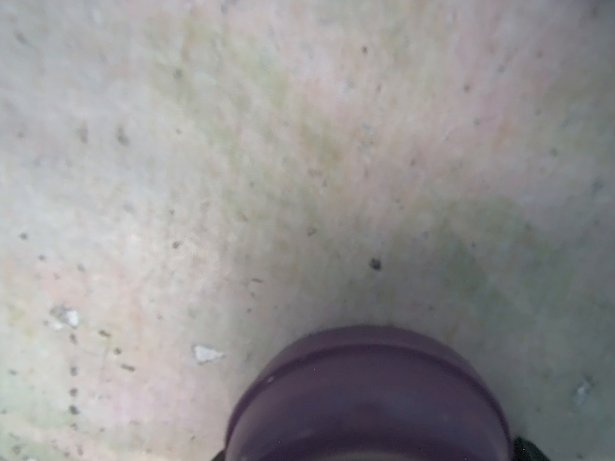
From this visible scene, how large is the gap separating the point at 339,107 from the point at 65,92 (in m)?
0.048

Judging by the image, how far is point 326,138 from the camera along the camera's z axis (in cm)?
6.6

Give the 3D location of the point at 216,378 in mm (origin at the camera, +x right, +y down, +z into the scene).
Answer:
(-21, 34, 87)

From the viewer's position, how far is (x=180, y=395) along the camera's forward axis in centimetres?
9.1

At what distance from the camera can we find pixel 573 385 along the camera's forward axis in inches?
2.85

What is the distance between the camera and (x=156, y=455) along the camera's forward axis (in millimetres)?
99

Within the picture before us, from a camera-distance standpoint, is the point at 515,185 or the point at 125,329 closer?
the point at 515,185

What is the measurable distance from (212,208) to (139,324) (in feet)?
0.108

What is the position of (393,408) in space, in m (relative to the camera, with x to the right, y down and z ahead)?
(0.016, 0.031, 0.062)

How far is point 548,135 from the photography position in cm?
5.8

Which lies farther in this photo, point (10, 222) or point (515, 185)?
point (10, 222)

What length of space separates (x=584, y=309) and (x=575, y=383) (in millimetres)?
20

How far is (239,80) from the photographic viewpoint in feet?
0.215

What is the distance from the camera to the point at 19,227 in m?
0.082

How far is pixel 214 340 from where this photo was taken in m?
0.084

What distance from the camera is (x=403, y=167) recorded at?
0.065m

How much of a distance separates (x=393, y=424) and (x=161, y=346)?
2.20 inches

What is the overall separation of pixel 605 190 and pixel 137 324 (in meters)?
0.102

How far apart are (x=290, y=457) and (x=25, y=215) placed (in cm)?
6.9

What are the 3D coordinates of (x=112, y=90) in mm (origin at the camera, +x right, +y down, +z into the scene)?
(-33, -22, 70)
